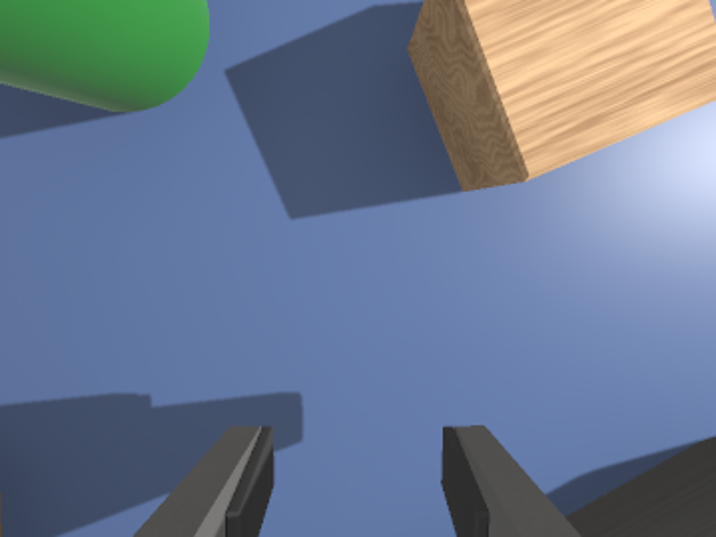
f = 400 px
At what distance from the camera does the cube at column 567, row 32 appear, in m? It's roughly 0.069 m from the lens.
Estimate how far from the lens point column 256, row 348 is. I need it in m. The camera is 0.123 m from point column 256, row 348.
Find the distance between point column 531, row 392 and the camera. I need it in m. That's 0.126 m.
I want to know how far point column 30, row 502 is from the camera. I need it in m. 0.130 m or so.
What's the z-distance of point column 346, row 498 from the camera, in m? The camera is 0.131 m from point column 346, row 498.
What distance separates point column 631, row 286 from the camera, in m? The camera is 0.122 m from point column 631, row 286.
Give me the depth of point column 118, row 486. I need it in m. That's 0.129 m.
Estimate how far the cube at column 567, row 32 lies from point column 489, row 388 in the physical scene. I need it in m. Best guess: 0.098 m.
